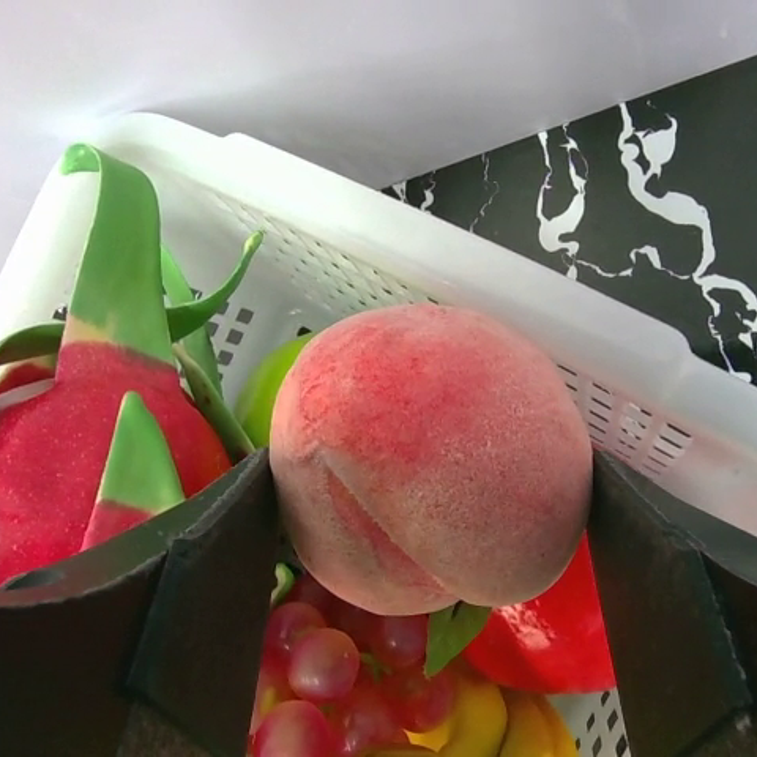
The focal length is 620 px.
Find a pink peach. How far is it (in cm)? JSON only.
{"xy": [429, 454], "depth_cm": 11.3}
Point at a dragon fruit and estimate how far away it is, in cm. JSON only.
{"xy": [67, 428], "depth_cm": 14.2}
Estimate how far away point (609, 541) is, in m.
0.123
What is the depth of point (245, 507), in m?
0.112
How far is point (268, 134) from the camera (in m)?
0.220
